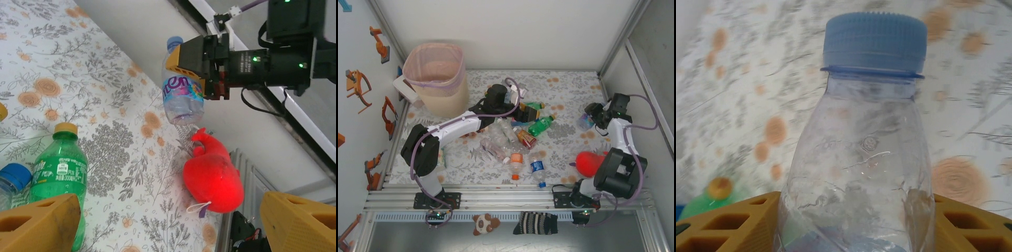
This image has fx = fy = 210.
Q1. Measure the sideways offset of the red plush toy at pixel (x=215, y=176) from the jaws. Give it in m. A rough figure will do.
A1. 0.09 meters to the right

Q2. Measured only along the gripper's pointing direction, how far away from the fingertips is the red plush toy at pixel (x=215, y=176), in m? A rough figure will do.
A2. approximately 0.23 meters

